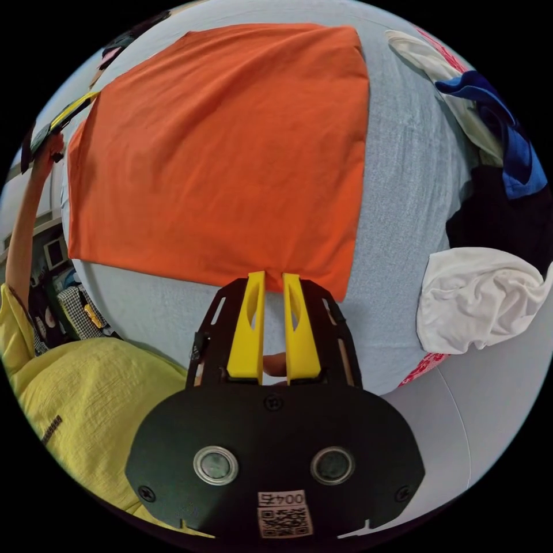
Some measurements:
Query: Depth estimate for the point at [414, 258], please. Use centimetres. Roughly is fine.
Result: 18 centimetres.
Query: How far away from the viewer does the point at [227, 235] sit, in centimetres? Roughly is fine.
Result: 19 centimetres.
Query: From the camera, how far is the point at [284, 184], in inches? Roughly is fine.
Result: 6 inches.
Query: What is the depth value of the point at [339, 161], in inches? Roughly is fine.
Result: 5 inches.
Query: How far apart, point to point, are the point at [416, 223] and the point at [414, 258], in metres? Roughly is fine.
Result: 0.05 metres.
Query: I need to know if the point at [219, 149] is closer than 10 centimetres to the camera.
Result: No.
